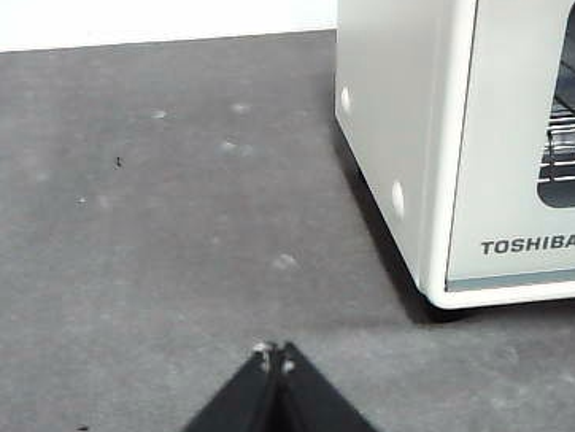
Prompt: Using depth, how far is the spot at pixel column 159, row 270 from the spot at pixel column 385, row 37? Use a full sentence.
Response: Measured point to point, the spot at pixel column 159, row 270 and the spot at pixel column 385, row 37 are 0.166 m apart.

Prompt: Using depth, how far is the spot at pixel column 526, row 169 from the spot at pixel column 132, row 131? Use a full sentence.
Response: Measured point to point, the spot at pixel column 526, row 169 and the spot at pixel column 132, row 131 are 0.344 m apart.

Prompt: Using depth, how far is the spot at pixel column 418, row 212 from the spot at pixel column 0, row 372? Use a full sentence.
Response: Measured point to point, the spot at pixel column 418, row 212 and the spot at pixel column 0, row 372 are 0.194 m apart.

